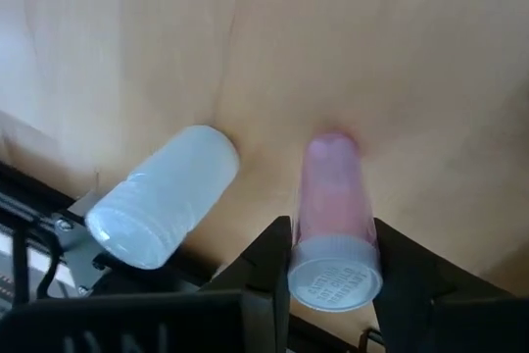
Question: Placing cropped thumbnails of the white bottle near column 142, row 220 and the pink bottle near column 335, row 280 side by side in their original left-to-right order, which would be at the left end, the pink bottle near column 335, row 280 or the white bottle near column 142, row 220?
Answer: the white bottle

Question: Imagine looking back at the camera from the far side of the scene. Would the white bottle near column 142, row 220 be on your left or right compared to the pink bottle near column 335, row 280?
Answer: right

